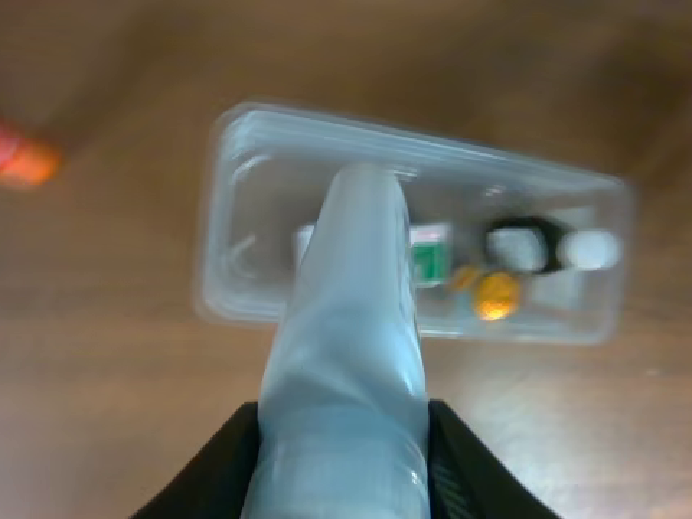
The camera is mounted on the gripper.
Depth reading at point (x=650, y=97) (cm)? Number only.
49.7
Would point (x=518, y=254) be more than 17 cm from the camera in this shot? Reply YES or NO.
YES.
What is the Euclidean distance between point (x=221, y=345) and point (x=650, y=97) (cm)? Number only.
50.8
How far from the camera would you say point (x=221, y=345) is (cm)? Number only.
38.8
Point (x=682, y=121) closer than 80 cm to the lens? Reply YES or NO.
YES.
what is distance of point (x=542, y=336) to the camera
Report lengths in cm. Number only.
47.8
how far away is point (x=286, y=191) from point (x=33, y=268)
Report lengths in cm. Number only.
19.8
